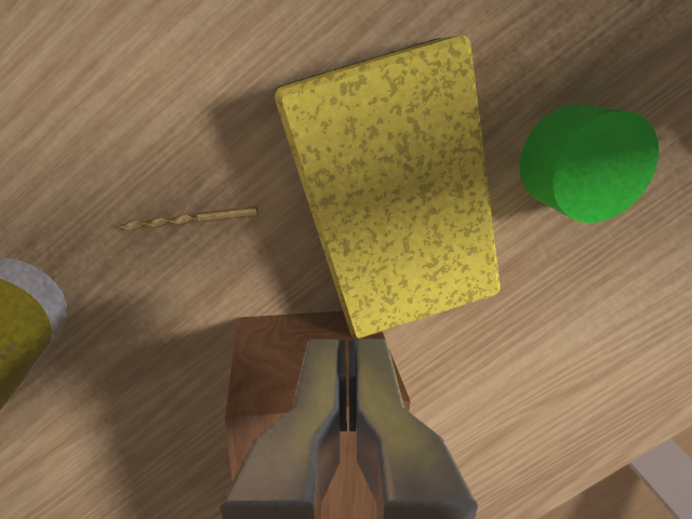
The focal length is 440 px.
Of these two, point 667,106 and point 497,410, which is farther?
point 497,410

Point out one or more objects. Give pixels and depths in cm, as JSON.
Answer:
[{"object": "sponge", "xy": [397, 182], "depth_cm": 15.3}, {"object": "cylinder", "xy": [589, 161], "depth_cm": 16.1}]

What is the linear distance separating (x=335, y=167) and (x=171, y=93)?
6.4 centimetres

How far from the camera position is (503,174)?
185mm

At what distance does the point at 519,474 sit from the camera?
27.1 centimetres

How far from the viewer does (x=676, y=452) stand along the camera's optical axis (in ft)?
5.216

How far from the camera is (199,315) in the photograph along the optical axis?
0.625ft

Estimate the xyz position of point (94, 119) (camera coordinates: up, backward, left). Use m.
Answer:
(0.049, -0.152, 0.088)

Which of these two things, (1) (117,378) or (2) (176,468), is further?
(2) (176,468)

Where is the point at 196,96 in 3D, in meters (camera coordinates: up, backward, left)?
(0.058, -0.154, 0.053)

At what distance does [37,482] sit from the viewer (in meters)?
0.215

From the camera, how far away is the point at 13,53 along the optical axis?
14.1cm

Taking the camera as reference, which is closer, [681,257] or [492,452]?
[681,257]

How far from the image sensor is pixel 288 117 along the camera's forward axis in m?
0.139

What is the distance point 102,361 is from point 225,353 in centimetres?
5.3

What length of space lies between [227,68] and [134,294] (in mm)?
98

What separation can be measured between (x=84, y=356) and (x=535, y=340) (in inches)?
8.49

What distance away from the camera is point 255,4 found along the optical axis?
14.6 cm
